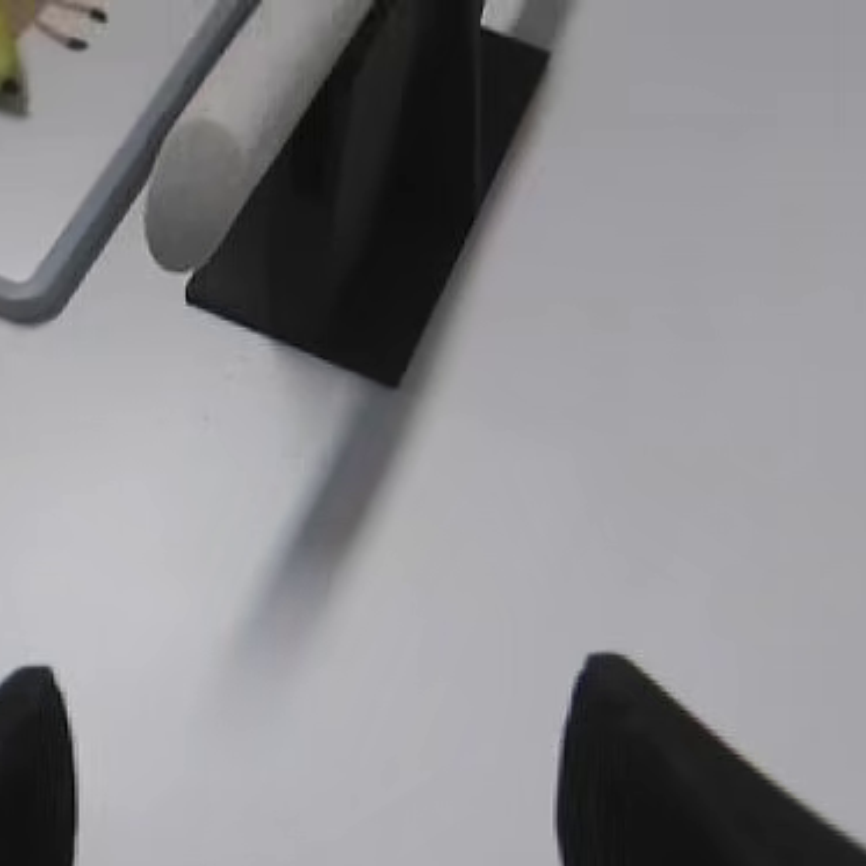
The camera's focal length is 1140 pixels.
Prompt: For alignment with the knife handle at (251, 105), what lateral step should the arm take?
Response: Left by 0.011 m

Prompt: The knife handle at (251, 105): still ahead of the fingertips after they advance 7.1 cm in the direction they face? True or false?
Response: True

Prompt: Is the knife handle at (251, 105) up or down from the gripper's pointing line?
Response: Up

